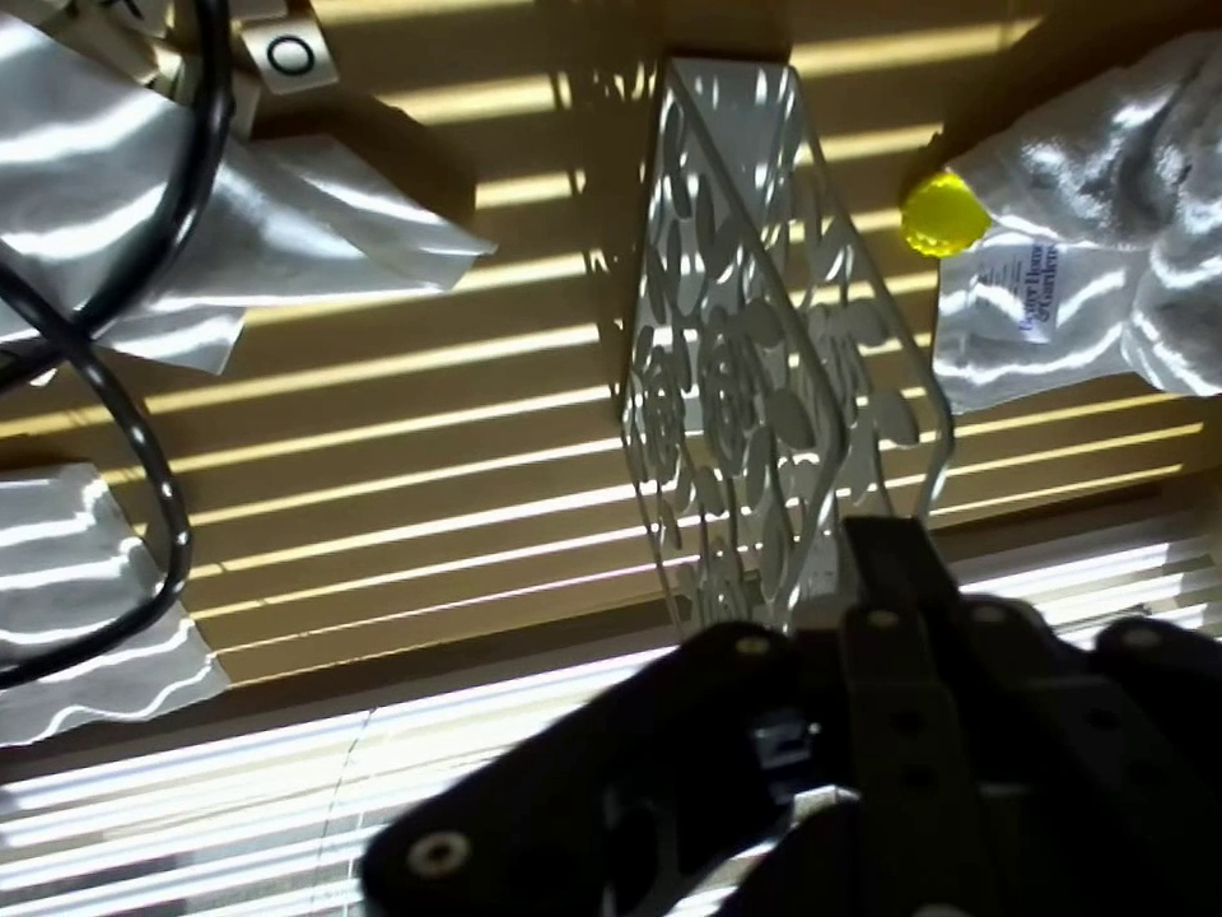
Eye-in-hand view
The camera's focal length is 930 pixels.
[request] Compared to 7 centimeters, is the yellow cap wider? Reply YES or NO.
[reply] NO
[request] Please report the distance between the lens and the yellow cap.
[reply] about 33.1 centimeters
